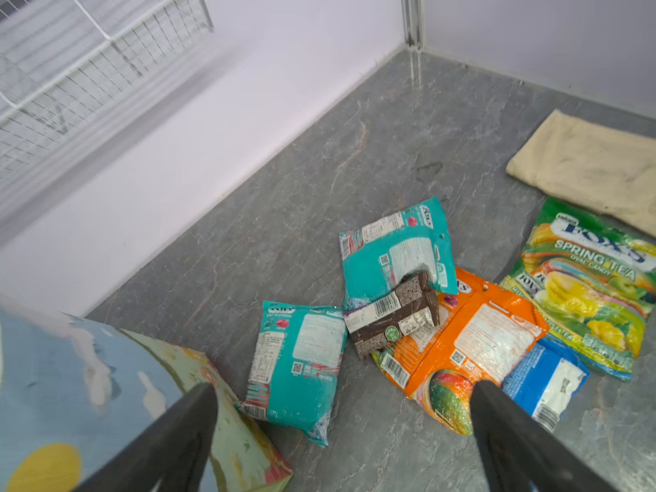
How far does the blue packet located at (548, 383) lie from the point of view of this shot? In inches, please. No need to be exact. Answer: 10 inches.
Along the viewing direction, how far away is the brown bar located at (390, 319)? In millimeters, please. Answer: 320 millimeters.
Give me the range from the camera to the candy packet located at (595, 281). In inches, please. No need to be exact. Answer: 11 inches.
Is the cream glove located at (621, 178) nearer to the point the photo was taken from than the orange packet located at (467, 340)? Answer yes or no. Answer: No.
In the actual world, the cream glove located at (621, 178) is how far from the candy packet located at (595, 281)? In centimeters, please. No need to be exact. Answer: 16 centimeters.
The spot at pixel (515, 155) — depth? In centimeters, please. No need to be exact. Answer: 41 centimeters.
